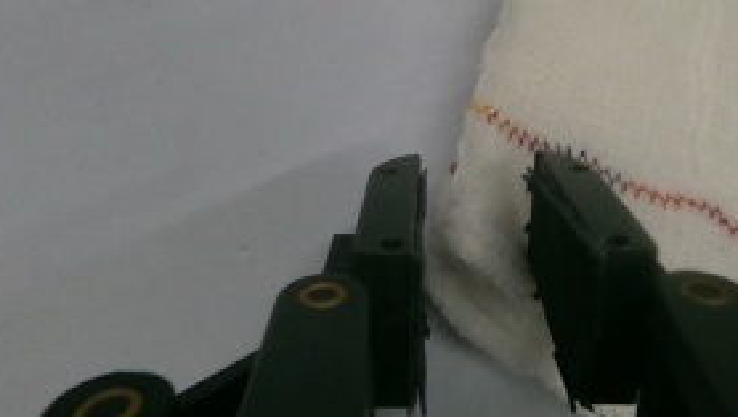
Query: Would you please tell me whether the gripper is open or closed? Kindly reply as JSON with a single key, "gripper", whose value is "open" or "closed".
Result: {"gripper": "open"}
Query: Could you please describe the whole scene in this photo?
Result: Two dark gripper fingers reach in from the bottom of the photo, one on either side of the edge of a piece of white or cream fabric. The fabric has a line of zigzag stitching in reddish, dark and yellowish thread. It lies on a plain, pale grey or white surface that fills the left side of the view.
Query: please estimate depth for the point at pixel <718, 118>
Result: approx. 10.7 centimetres
